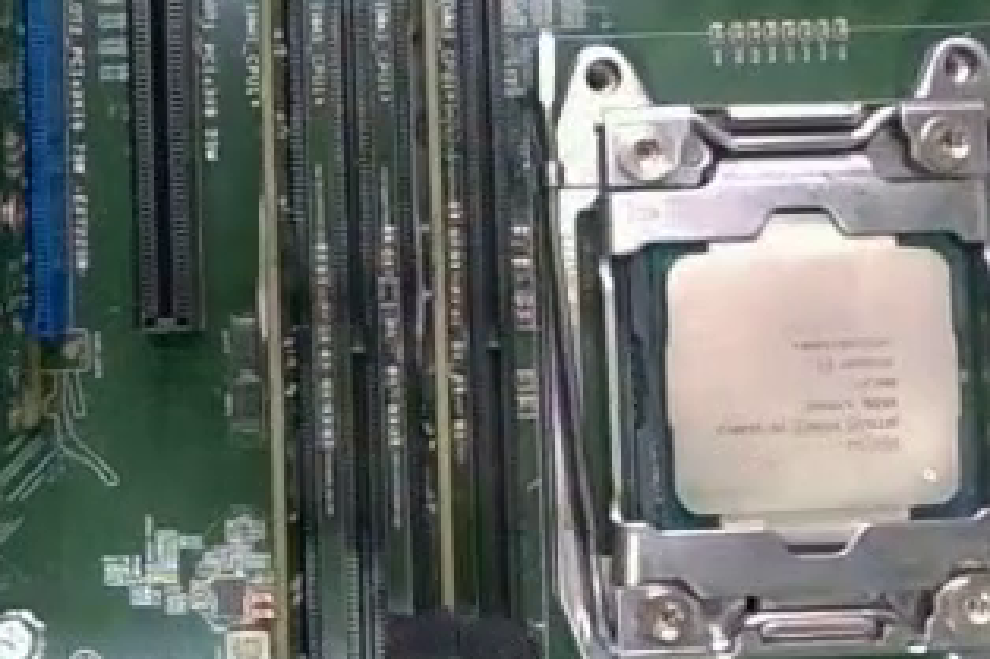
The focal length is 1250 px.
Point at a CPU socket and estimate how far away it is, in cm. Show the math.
Location: (811, 370)
Endpoints: (796, 106), (816, 654)
Size in pixels = √((816 − 796)² + (654 − 106)²) = 548 px
Real size ≈ 8.3 cm
Distance from the camera = focal length × real size / size in pixels = 1250 × 8.3 / 548 = 18.9 cm
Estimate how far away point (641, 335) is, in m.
0.188
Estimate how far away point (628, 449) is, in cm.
18.8
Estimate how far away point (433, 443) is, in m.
0.189
